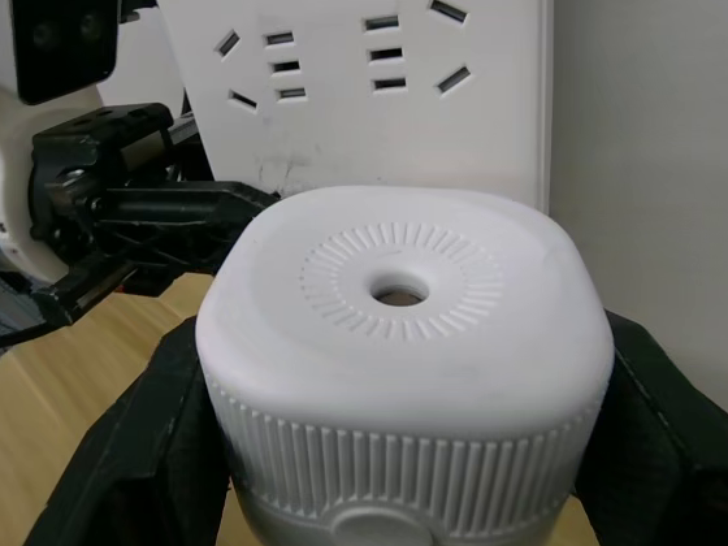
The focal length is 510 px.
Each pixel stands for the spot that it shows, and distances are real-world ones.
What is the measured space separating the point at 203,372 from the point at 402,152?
59 mm

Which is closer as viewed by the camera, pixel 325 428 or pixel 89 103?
pixel 325 428

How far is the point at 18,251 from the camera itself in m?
0.151

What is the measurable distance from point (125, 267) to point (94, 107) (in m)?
0.061

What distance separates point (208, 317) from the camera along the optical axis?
0.068 m

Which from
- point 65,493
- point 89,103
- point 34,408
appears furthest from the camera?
point 34,408

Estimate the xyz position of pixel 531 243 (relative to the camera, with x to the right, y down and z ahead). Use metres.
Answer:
(0.026, -0.005, 0.079)

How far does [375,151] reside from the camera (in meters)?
0.106

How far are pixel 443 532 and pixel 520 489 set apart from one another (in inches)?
0.44

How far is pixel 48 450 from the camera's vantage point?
396 mm

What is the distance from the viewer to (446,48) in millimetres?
91

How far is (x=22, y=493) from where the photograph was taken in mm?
377

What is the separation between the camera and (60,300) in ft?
0.438

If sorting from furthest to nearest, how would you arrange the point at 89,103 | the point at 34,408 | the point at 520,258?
1. the point at 34,408
2. the point at 89,103
3. the point at 520,258

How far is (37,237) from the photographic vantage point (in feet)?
0.498

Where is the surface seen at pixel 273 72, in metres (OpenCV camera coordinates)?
(-0.019, -0.042, 0.104)

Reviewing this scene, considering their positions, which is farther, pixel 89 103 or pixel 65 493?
pixel 89 103

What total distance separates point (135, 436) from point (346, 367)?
2.7 cm

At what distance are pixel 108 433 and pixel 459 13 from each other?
0.086 metres

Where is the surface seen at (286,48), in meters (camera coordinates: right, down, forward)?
(-0.015, -0.045, 0.100)

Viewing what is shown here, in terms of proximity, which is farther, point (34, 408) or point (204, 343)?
point (34, 408)

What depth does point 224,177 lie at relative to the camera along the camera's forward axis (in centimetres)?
13.2
